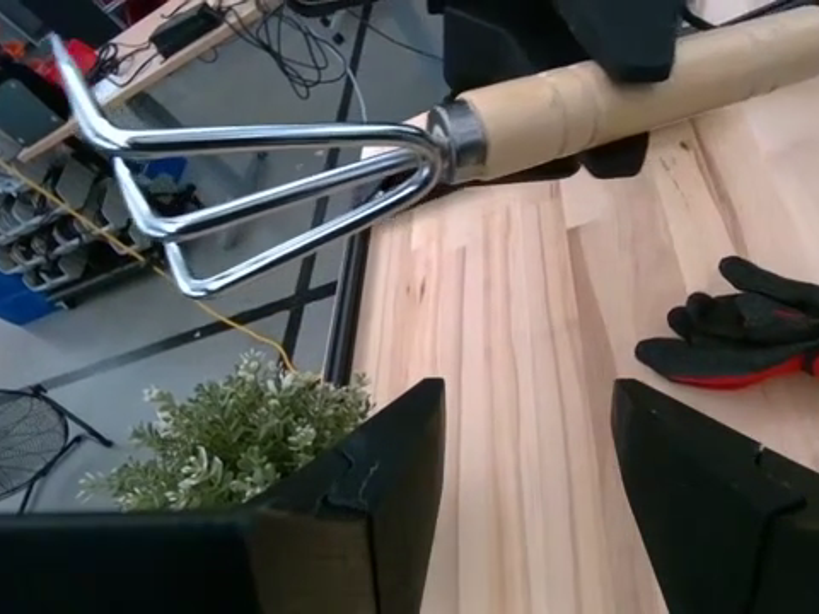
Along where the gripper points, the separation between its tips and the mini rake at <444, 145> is 1.2 centimeters.
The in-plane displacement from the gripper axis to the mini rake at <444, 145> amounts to 1.7 centimeters left and 4.9 centimeters up.
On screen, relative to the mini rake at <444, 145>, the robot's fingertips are lower.
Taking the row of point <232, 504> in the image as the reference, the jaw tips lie above it.
